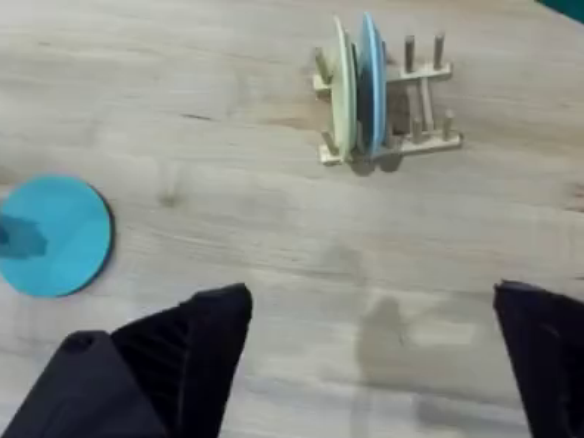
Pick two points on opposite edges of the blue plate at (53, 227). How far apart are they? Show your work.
Actual size ≈ 11.4 cm
Edges: (52, 176), (52, 295)
Size in pixels = 295 - 176 = 119 px
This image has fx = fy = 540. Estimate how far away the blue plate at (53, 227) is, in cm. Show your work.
Depth = focal length · actual size / size in pixels = 540 · 11.4 / 119 = 51.7 cm
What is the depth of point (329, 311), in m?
0.49
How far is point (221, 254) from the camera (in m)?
0.50
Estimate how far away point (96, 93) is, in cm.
52.4
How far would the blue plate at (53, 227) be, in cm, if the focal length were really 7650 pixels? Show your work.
Depth = focal length · actual size / size in pixels = 7650 · 11.4 / 119 = 732.9 cm
